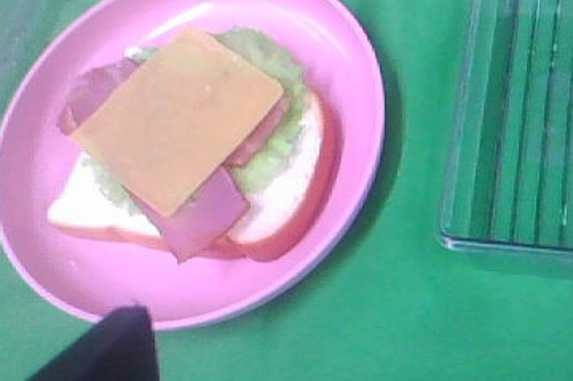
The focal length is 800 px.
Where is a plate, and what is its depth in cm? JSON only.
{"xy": [90, 278], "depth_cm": 39.7}
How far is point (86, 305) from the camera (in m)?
0.374
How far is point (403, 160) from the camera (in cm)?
40.0
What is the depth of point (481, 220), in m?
0.376
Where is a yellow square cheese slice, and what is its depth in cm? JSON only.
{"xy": [168, 126], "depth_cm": 40.1}
